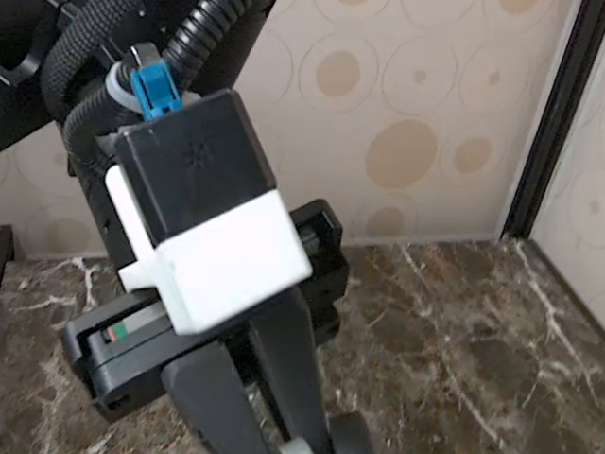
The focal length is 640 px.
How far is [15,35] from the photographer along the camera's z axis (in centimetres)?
24.6

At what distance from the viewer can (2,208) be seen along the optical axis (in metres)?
0.787

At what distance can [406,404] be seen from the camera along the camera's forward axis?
0.673 meters

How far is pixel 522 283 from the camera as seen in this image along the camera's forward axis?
2.820 ft

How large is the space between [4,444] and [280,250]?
53.3 centimetres

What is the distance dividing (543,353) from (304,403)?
634 millimetres

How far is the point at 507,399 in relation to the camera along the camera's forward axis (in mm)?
699

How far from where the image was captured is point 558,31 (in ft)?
2.736

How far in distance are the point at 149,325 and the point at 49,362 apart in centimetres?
50.1

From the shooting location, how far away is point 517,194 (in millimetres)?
960

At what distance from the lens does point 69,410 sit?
61.1 cm

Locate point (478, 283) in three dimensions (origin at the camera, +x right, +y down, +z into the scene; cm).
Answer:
(23.3, 6.7, 84.6)

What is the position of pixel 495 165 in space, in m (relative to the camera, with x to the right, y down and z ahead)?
(0.286, -0.088, 0.935)

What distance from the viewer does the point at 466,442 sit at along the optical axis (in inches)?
25.51

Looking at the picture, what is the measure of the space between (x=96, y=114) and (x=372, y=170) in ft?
2.194

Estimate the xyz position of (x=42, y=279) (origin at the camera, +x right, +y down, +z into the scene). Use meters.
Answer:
(-0.300, 0.055, 0.738)

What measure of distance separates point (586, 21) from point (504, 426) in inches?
19.34
